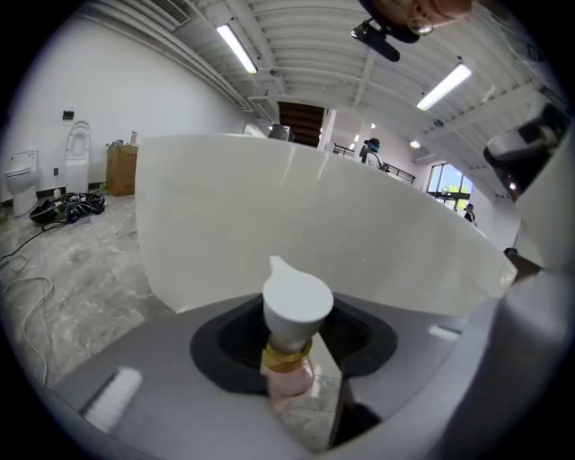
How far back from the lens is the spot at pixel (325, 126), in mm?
2740 millimetres.
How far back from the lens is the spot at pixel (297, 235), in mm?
507 millimetres.
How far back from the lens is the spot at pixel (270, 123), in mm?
4019 millimetres.
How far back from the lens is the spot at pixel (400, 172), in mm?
6809 millimetres.
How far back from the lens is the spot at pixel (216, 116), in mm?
2586 millimetres.
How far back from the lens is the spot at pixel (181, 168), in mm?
457 millimetres.
